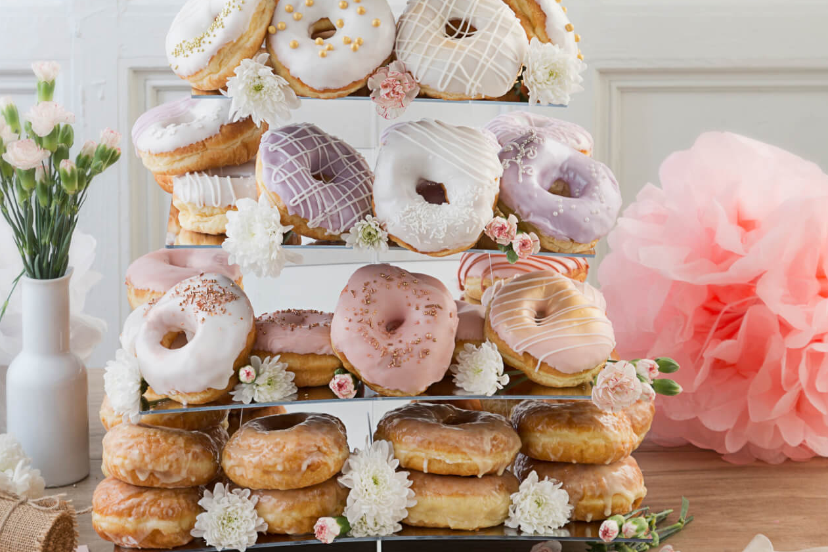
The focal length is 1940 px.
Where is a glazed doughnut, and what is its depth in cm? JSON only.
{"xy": [449, 440], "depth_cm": 124.8}
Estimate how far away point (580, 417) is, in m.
1.26
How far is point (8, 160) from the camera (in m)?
1.35
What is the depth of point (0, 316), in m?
1.42
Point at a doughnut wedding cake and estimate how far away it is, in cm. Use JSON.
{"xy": [428, 174], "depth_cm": 123.8}
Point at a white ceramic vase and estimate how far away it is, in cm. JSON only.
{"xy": [50, 385], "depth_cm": 135.5}
